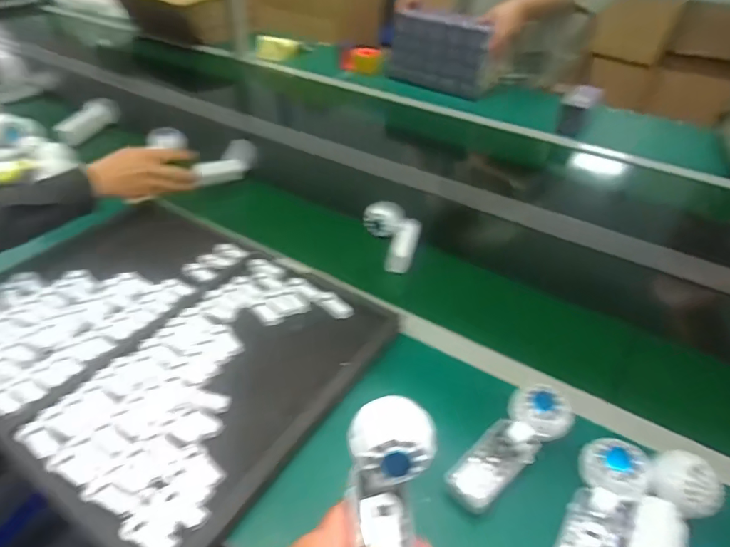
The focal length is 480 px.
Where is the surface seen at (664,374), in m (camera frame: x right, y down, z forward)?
(0.509, 0.173, 0.822)

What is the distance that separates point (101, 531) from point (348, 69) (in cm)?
158.9

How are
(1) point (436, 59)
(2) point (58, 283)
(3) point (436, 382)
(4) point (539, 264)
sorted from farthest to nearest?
(1) point (436, 59), (4) point (539, 264), (2) point (58, 283), (3) point (436, 382)

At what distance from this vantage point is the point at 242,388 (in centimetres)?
62.1

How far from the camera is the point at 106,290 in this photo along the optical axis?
0.731 m

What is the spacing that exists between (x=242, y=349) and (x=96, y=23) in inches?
83.98

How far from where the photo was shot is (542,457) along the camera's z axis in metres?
0.536

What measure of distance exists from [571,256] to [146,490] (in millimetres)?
827

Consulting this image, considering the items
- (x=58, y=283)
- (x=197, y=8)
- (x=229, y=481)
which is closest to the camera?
(x=229, y=481)

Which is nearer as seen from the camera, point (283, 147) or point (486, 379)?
point (486, 379)

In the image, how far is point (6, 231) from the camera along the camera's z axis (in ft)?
2.222

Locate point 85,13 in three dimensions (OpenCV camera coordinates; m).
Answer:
(-1.216, -1.129, 2.101)

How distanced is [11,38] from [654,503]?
9.077 ft

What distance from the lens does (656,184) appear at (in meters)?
1.443

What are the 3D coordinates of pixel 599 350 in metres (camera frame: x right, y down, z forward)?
(0.416, 0.137, 0.857)

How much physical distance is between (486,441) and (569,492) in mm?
95

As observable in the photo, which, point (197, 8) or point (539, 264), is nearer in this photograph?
point (539, 264)

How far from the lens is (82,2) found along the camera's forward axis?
2.074 meters

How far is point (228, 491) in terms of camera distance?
0.511 meters

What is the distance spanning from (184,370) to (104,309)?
17.7 cm

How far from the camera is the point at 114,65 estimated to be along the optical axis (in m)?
2.324

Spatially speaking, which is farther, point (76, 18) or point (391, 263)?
point (76, 18)

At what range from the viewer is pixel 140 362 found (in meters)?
0.629
